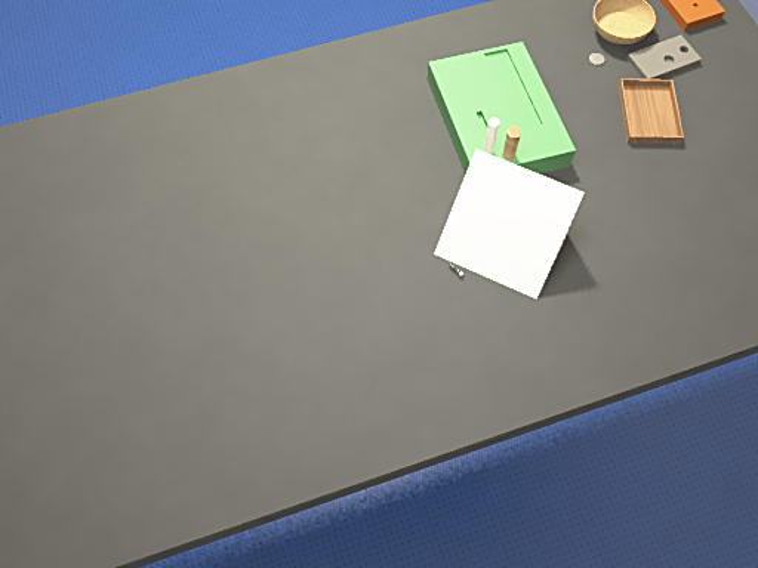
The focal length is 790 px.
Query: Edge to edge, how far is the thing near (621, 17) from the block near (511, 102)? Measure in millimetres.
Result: 113 millimetres
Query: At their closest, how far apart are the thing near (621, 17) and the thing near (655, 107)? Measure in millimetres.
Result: 60 millimetres
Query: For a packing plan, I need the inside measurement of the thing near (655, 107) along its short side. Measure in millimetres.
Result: 65 millimetres
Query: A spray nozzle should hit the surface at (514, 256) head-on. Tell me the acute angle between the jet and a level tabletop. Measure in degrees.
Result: 48 deg
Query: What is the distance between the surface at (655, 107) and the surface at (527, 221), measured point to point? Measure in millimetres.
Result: 293 millimetres
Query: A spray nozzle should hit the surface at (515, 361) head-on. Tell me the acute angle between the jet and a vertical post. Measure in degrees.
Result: 0 deg
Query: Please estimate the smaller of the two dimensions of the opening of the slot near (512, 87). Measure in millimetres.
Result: 33 millimetres
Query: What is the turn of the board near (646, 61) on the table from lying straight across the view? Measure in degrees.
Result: 24 deg
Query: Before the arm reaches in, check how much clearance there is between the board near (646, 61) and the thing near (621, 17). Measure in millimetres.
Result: 12 millimetres
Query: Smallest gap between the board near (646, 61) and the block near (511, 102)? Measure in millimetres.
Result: 145 millimetres
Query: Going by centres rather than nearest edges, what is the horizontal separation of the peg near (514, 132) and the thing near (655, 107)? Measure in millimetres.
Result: 219 millimetres
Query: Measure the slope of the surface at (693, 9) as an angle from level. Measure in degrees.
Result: 1 deg
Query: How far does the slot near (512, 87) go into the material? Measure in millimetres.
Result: 4 millimetres
